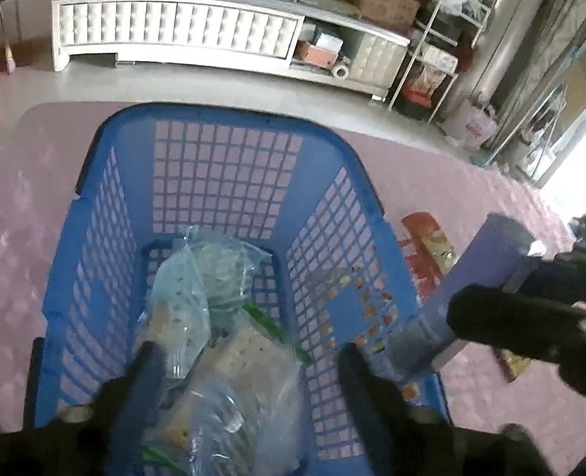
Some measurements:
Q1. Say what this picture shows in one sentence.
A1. A wrist or gripper camera looks down at a blue mesh-sided basket holding clear plastic-wrapped items on a pinkish surface, with dark blurry gripper parts in the foreground.

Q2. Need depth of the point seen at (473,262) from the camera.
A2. 10.1 cm.

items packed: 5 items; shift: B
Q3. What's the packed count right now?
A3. 5 items

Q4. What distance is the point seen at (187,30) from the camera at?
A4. 124.1 cm, roughly.

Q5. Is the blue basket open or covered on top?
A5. It's open on top.

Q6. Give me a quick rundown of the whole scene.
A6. A blue basket with perforated sides sits on a pinkish surface and holds several items in clear plastic. Dark, out-of-focus gripper parts fill the bottom and right, with a pale purple item near them. Red and yellow packets lie to the right, and white slatted furniture or racks stand at the back.

